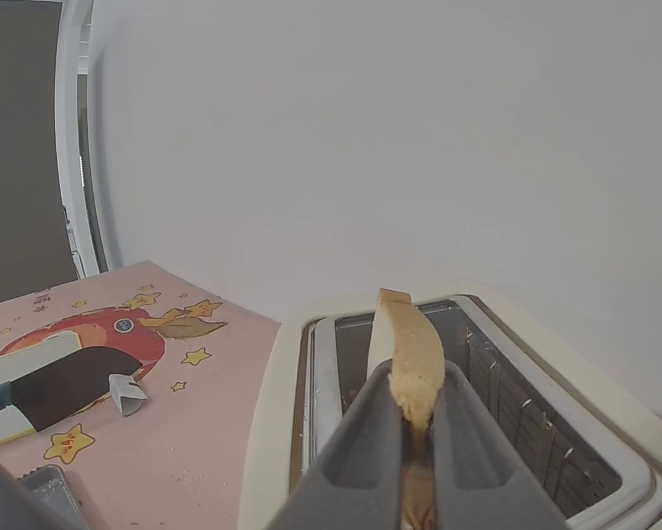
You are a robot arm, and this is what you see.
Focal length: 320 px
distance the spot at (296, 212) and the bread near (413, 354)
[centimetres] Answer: Approximately 35.0 centimetres
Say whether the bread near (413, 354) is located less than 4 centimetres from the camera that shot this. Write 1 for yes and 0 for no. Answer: 0
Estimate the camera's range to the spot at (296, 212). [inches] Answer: Approximately 16.4 inches
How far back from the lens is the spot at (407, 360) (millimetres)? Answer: Approximately 83 millimetres
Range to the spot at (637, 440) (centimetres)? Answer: Approximately 6.4 centimetres
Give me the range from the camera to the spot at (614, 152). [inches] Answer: Approximately 6.3 inches
